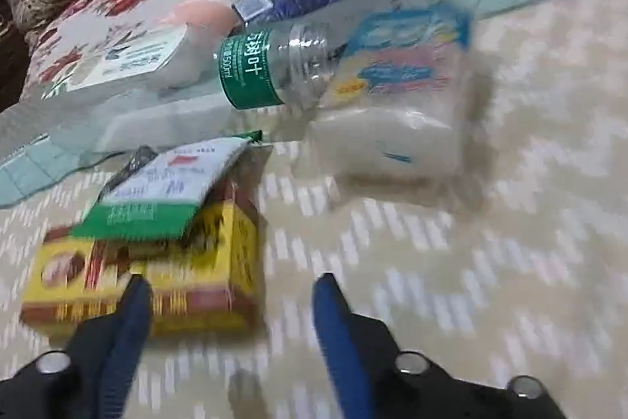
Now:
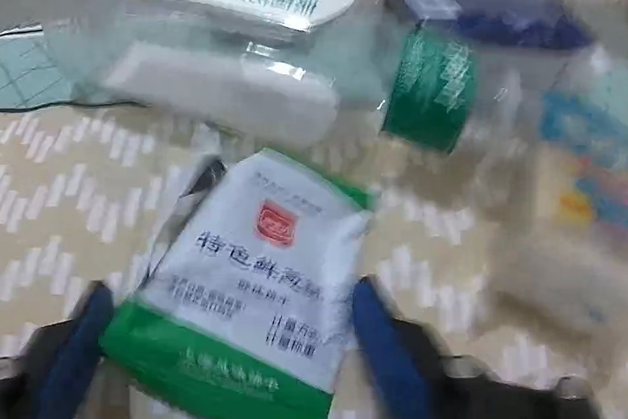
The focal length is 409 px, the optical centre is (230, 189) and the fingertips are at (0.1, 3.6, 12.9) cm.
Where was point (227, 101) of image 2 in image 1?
[169, 129]
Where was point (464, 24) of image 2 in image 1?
[279, 10]
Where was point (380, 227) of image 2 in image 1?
[257, 165]
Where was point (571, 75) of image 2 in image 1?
out of view
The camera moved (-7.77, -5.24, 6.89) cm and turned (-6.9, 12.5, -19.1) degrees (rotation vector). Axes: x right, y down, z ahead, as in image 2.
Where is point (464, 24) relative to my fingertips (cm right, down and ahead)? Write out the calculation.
Same point in image 1: (279, 10)
Lens distortion: too large to triangulate
Depth by eye ≈ 13.8 cm
Right of the camera ≈ 9.6 cm
Down from the camera ≈ -6.8 cm
Offset = (right, down, depth) − fingertips = (9.6, -6.8, 13.8) − (0.1, 3.6, 12.9) = (9.5, -10.4, 0.9) cm
Would the fingertips close on that exact spot? no
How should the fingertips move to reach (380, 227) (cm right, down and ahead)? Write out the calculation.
Same point in image 1: (257, 165)
Lens distortion: small
Without the rotation = (257, 165) rotated by (6.9, -12.5, 19.1) degrees = (183, 111)
Shift in x = 183 − 380 = -197 px
Pixels from centre = 183 − 230 = -47 px
Depth = (focal length × move right − pixels from centre × move ahead) ÷ shift = (409 × (-7.77) − (-47) × 6.89) ÷ (-197) = (-3177.93 − (-323.83)) ÷ (-197) = -2854.1 ÷ (-197) = 14.5 cm
Right of the camera ≈ 5.6 cm
Down from the camera ≈ 1.4 cm
Offset = (right, down, depth) − fingertips = (5.6, 1.4, 14.5) − (0.1, 3.6, 12.9) = (5.5, -2.2, 1.6) cm
Would the fingertips close on that exact spot? no
